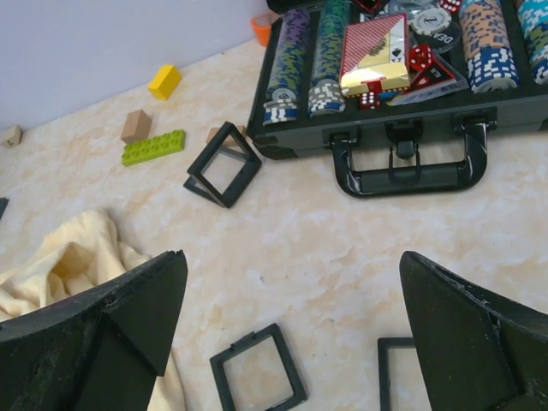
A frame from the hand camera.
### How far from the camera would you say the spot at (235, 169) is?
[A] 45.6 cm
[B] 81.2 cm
A

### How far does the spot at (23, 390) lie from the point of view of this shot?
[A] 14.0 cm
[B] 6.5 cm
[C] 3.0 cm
B

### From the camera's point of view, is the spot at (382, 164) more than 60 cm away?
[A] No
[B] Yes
A

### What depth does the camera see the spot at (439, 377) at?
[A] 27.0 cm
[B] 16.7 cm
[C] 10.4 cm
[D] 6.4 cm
C

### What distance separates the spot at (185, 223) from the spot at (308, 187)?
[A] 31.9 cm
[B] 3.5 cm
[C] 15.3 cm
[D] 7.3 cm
C

